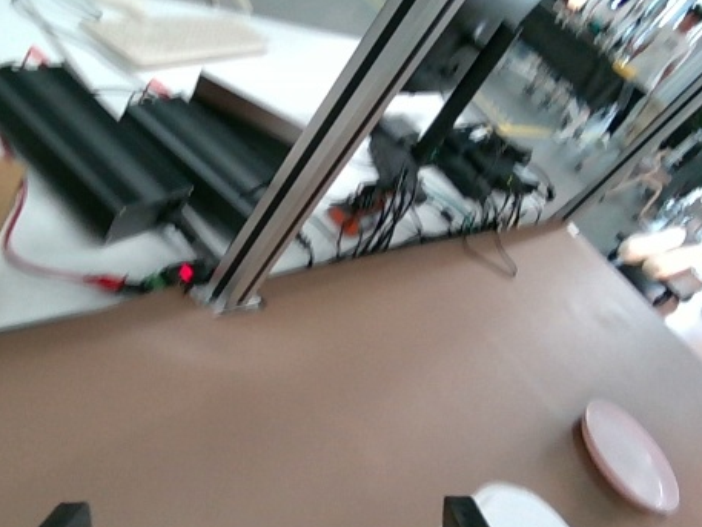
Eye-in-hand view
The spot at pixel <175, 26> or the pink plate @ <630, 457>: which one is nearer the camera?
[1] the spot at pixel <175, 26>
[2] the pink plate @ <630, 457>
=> [2] the pink plate @ <630, 457>
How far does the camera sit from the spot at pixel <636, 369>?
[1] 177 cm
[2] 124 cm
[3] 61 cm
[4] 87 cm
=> [2] 124 cm
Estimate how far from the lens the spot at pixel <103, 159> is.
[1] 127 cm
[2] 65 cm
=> [2] 65 cm
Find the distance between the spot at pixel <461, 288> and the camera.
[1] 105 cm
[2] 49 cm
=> [1] 105 cm
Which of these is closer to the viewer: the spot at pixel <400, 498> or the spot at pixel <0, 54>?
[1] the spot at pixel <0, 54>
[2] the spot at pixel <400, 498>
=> [2] the spot at pixel <400, 498>
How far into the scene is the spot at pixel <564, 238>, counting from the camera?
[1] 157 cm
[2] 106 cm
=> [1] 157 cm
